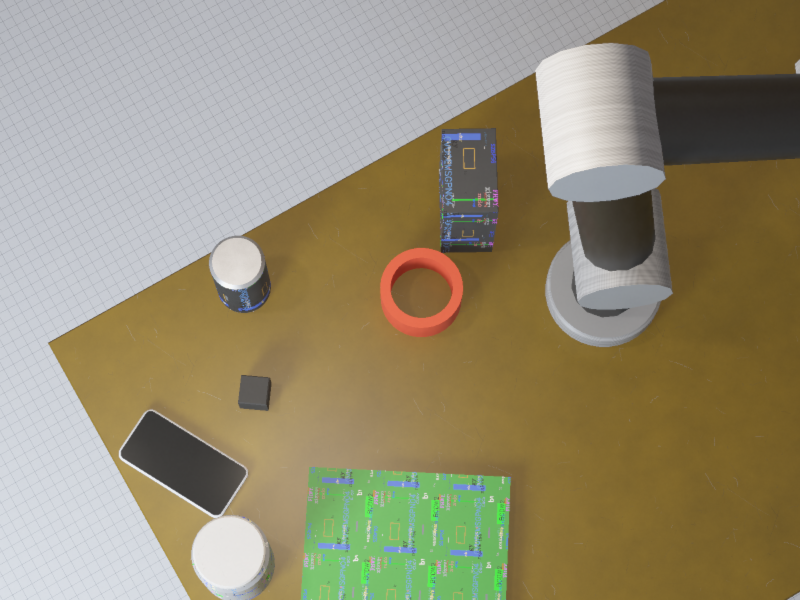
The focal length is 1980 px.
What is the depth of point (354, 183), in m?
2.490
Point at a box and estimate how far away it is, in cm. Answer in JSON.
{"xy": [468, 190], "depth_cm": 231.0}
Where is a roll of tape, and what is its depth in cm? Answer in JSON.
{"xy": [425, 262], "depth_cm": 243.6}
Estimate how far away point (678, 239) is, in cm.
247.2
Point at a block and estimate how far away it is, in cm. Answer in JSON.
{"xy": [254, 392], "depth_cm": 238.7}
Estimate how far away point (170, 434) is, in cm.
240.1
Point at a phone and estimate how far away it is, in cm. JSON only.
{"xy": [183, 463], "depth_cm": 239.2}
